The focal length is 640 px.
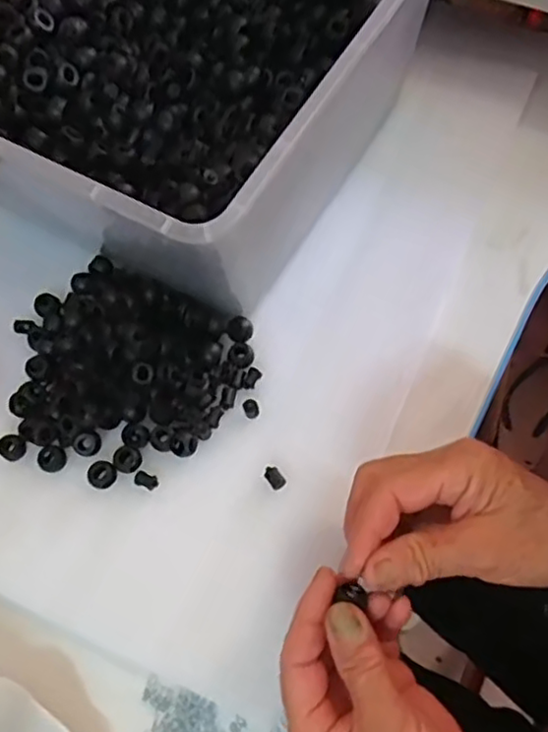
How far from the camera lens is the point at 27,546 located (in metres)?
0.403

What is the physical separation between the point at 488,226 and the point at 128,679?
0.396 meters

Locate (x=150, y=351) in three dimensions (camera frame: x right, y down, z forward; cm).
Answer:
(-7.8, -0.7, 41.7)

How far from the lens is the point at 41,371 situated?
1.425ft

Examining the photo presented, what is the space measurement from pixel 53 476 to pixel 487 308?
0.317 meters

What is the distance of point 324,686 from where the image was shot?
296mm

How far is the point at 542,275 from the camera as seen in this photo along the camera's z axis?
45.8 cm

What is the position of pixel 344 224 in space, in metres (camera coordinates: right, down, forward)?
(0.053, -0.102, 0.481)

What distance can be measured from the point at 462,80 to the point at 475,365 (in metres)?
0.246

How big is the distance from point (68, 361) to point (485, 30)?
424 millimetres

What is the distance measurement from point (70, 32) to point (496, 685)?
58.6 centimetres

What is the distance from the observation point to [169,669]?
366 mm

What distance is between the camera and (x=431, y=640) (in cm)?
52.2

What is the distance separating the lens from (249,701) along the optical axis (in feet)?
1.174

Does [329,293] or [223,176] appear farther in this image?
[329,293]

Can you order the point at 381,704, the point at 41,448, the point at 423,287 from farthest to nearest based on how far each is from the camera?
the point at 423,287 → the point at 41,448 → the point at 381,704

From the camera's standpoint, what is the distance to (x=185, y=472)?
41.0 centimetres

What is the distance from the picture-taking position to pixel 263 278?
1.484ft

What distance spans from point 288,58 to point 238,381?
0.757ft

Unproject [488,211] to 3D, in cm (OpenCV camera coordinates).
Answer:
(16.2, -11.4, 48.7)

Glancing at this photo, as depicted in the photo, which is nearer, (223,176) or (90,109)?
(223,176)

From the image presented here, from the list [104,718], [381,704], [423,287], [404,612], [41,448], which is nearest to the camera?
[381,704]

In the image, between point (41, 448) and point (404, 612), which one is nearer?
point (404, 612)
